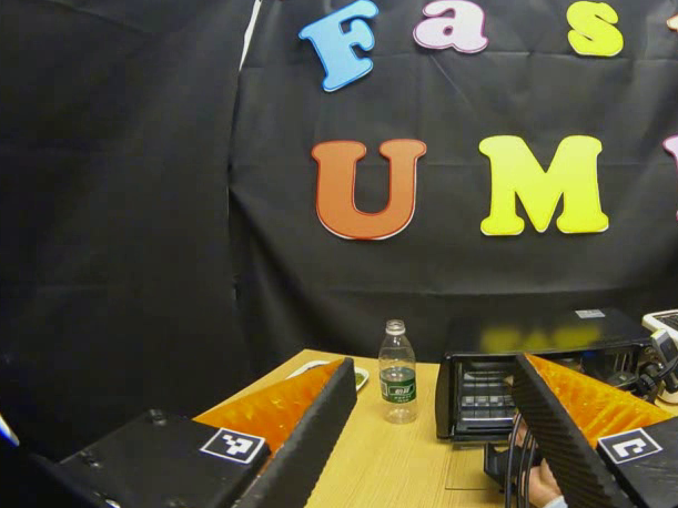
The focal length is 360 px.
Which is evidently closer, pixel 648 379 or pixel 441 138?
pixel 648 379

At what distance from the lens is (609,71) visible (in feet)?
2.128

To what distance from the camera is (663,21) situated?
51.0cm

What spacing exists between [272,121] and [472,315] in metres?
0.838

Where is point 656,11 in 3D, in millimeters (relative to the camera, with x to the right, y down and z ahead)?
(952, -880, 513)

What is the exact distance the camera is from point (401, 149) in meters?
0.899

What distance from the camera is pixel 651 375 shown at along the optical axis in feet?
0.958

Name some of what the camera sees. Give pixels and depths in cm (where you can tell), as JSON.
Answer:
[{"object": "oven", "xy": [534, 344], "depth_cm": 42.8}, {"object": "water bottle", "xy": [397, 372]}]

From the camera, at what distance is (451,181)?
85.7 centimetres

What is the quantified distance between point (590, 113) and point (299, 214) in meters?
0.871

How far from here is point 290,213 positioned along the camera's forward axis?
3.223ft

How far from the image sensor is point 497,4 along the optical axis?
2.463 ft

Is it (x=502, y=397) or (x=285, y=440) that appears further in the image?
(x=502, y=397)

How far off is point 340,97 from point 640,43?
965 mm

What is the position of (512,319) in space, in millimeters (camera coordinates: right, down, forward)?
(287, 137, 547)

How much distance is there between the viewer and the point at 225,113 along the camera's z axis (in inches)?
36.79

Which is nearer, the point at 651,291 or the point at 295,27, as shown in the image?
the point at 651,291

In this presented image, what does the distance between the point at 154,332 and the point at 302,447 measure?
0.877 metres
